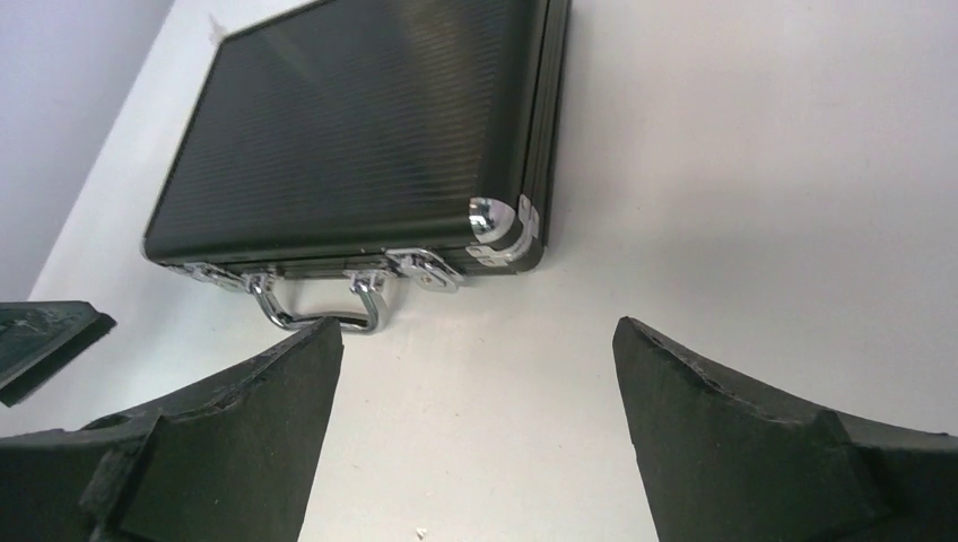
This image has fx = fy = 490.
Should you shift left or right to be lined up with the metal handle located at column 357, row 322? left
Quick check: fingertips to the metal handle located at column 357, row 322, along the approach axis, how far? 8.6 centimeters
